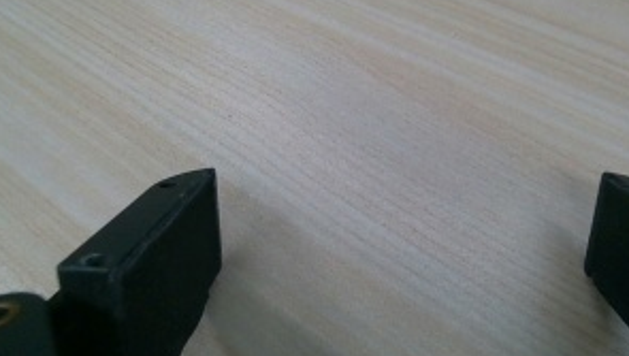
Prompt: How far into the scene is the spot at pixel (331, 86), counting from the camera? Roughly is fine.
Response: 126 millimetres

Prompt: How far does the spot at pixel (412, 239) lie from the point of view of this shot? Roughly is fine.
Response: 105 millimetres

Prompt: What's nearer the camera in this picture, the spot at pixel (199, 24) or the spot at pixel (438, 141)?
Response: the spot at pixel (438, 141)

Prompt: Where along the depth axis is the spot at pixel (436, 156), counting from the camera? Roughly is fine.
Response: 114 millimetres

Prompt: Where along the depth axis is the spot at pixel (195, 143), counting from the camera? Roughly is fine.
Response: 121 millimetres

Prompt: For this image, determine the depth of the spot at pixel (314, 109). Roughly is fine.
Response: 123 millimetres

